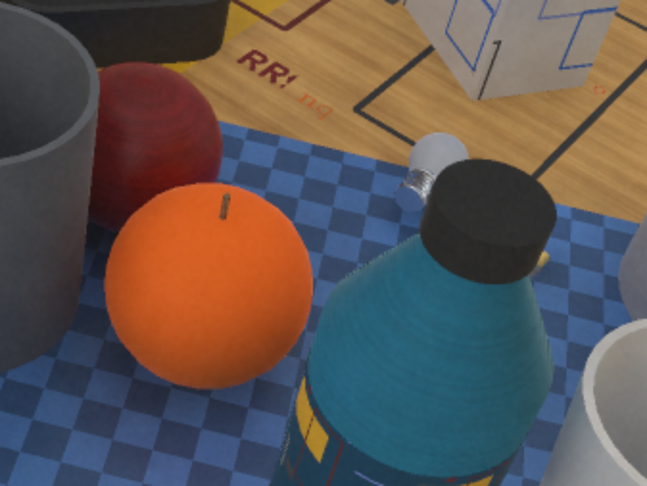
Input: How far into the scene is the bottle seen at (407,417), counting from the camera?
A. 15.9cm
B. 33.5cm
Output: B
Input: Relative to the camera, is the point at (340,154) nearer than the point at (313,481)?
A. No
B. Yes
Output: A
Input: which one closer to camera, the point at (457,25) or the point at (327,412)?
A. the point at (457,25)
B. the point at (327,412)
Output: B
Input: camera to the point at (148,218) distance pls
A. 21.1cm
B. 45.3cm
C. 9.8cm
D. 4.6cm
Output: B
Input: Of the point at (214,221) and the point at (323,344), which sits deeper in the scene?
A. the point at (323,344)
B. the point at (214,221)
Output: B
